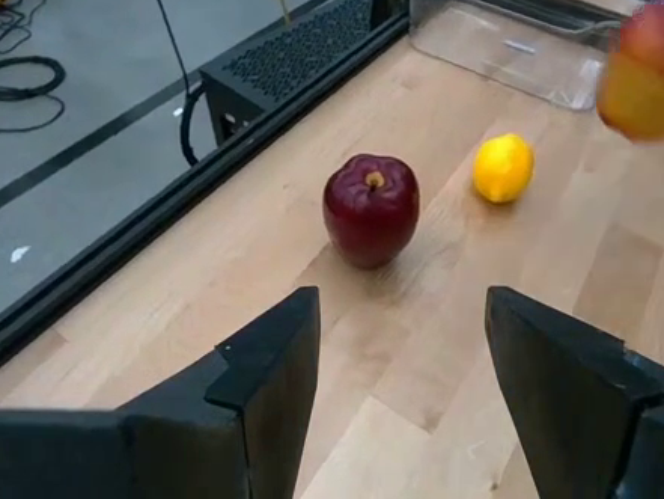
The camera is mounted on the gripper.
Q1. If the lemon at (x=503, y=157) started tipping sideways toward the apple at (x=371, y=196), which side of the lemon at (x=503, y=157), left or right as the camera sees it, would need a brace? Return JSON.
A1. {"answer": "left"}

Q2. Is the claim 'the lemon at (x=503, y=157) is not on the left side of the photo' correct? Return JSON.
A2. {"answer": "yes"}

